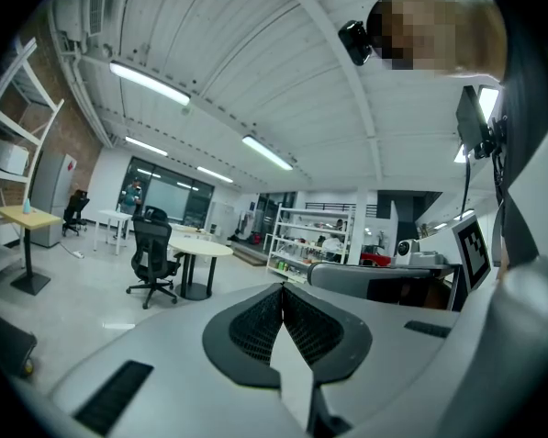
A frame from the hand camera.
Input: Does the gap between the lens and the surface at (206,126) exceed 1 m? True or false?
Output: True.
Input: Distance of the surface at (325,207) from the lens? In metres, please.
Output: Approximately 5.89 m.
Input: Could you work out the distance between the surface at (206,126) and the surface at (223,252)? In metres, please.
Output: Approximately 2.48 m.
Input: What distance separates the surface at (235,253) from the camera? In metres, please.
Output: Approximately 4.88 m.
